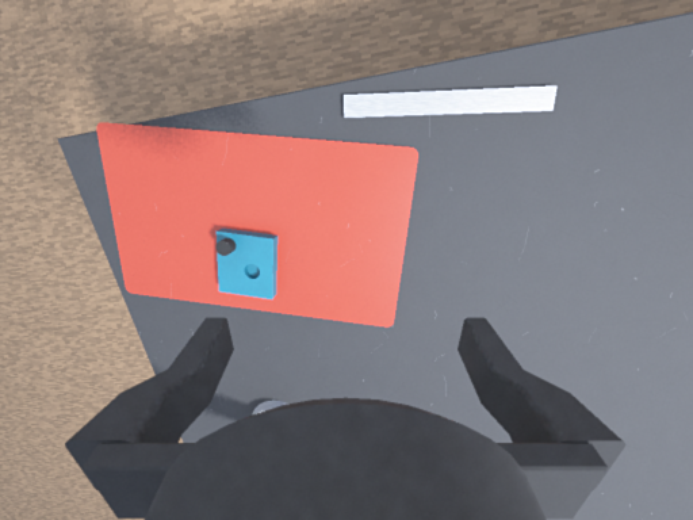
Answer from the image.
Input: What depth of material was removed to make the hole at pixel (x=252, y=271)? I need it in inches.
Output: 0.3 in
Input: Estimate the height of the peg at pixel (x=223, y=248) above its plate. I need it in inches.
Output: 0.6 in
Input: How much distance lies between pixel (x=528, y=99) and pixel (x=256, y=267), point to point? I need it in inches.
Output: 14.0 in
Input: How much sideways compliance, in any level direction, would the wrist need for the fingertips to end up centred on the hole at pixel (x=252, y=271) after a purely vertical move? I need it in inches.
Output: 6.8 in
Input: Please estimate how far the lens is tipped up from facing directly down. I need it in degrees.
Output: 21 degrees
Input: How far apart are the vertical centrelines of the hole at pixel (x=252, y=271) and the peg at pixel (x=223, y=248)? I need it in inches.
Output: 1.7 in
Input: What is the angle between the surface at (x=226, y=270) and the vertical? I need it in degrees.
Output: 90 degrees
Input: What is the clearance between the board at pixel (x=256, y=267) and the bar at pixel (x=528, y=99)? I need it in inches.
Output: 6.3 in
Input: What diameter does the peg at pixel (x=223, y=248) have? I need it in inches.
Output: 0.8 in
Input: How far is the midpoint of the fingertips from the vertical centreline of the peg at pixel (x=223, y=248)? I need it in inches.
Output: 7.3 in
